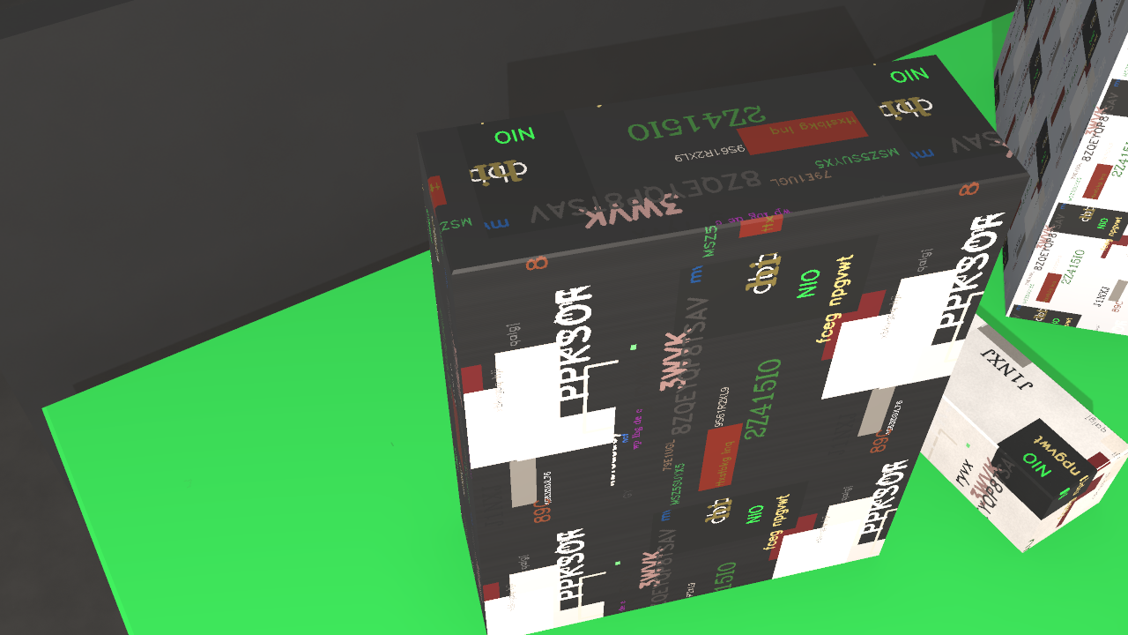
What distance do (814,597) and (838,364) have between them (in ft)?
0.443

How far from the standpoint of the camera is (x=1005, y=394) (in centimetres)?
47.2

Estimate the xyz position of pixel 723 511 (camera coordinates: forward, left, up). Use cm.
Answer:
(41.1, -5.7, -6.9)

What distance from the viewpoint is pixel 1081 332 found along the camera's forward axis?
1.798 ft

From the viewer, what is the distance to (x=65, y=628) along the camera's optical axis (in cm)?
122.8

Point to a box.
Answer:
[703, 327]

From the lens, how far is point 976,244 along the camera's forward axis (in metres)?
0.333

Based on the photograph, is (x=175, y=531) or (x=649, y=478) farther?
(x=175, y=531)

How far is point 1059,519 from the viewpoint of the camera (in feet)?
1.523

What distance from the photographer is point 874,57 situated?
73.4 centimetres

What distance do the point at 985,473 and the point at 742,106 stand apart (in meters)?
0.217

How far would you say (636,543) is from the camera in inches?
16.23

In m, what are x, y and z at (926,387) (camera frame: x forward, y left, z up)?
(0.383, -0.121, -0.023)

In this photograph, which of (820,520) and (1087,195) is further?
(1087,195)

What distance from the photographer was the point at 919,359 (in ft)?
1.211

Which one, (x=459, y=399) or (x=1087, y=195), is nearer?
(x=459, y=399)

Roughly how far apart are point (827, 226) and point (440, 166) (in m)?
0.107

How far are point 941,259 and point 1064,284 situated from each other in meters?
0.232
